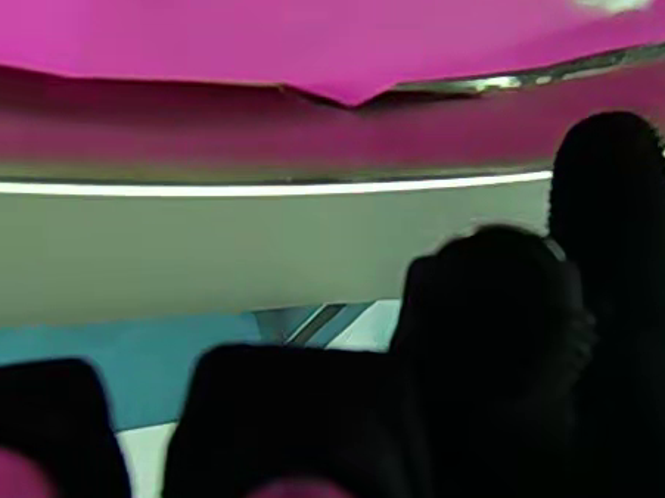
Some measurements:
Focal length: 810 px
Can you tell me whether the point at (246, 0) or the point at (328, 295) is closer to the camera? Should be the point at (246, 0).
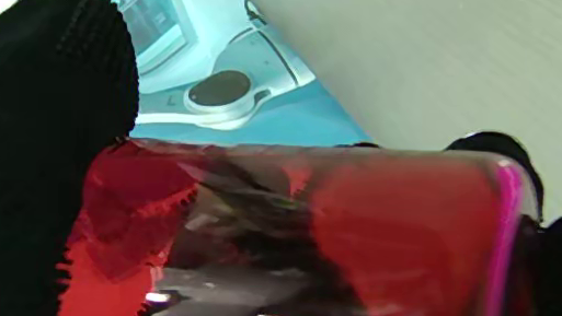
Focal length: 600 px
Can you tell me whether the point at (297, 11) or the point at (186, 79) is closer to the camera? Should be the point at (297, 11).
